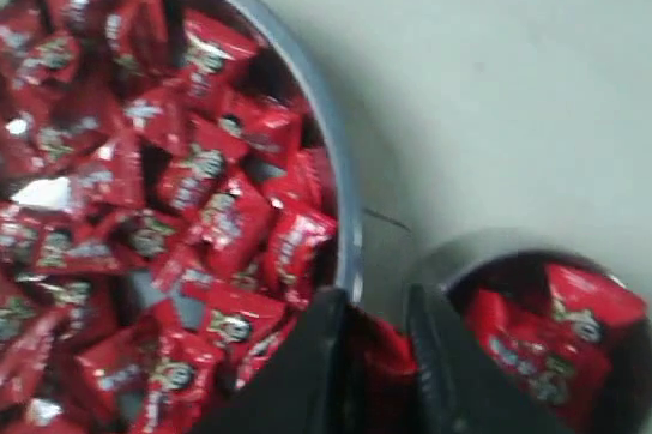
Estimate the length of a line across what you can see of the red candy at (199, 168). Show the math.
Actual size ~ 3.4 cm
Endpoints: (175, 210), (221, 131)
Size in pixels = sqrt((221 - 175)**2 + (210 - 131)**2) = 91 px
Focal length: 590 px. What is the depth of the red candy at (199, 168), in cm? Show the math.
Depth = focal length * actual size / size in pixels = 590 * 3.4 / 91 = 22.0 cm
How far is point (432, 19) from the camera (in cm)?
24.5
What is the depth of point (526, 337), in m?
0.155
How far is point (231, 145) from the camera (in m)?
0.223
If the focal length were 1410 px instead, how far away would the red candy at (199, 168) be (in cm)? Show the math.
Depth = focal length * actual size / size in pixels = 1410 * 3.4 / 91 = 52.7 cm
